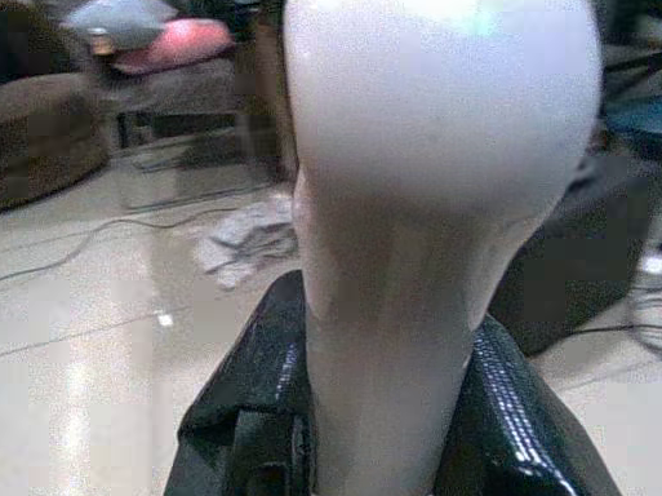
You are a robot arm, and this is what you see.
The point at (478, 386) is at a depth of 0.060 m.
The point at (600, 275) appears at a camera distance of 0.893 m.
The range from the camera to the point at (360, 380) is 0.062 m.
Of the point at (9, 481) and the point at (236, 286), the one with the larger depth is the point at (236, 286).
From the viewpoint of this photo, the point at (8, 454) is 0.850 m away.
The z-distance from the camera to the point at (550, 314) is 0.864 m.
